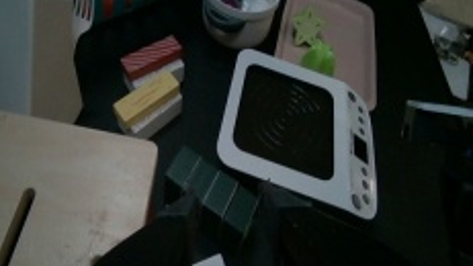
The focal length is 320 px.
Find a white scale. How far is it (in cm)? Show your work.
Position in the image: (308, 134)
Edge pixels: (225, 104), (374, 157)
Span in pixels = √((374 − 225)² + (157 − 104)²) = 158 px
Real span ≈ 18.9 cm
Depth = focal length × real span / span in pixels = 320 × 18.9 / 158 = 38.3 cm
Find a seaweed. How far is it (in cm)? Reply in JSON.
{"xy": [211, 195], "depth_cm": 32.6}
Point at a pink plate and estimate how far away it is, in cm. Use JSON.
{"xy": [338, 19], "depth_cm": 57.3}
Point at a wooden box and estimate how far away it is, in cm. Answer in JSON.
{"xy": [33, 195], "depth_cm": 22.1}
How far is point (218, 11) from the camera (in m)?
0.451
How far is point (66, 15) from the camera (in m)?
0.327
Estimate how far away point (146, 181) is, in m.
0.231
